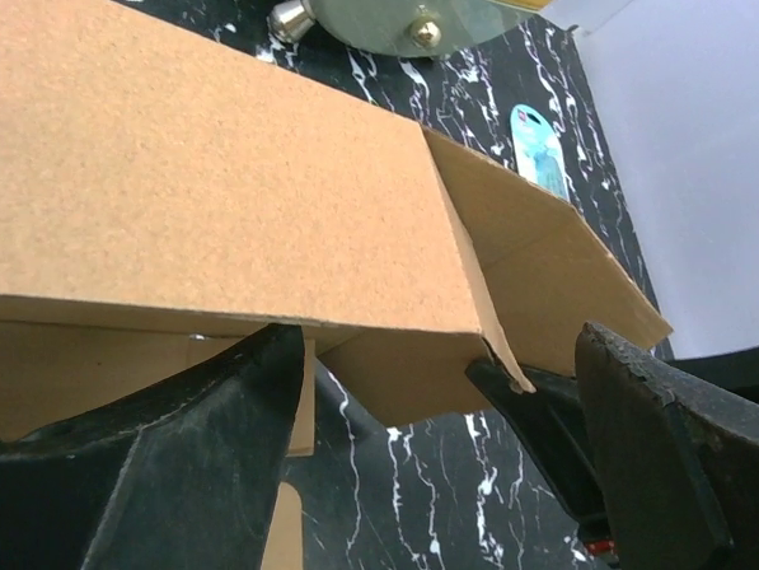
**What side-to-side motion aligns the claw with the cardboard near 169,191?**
0.044 m to the left to line up with the cardboard near 169,191.

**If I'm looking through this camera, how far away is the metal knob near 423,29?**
Estimated at 0.382 m.

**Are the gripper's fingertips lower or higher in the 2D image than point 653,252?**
The gripper's fingertips are lower in the 2D image.

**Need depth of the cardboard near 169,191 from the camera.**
Somewhere near 0.091 m.

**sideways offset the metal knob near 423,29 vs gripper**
0.014 m to the left or so.

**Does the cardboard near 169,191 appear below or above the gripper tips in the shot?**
The cardboard near 169,191 appears above the gripper tips in the shot.

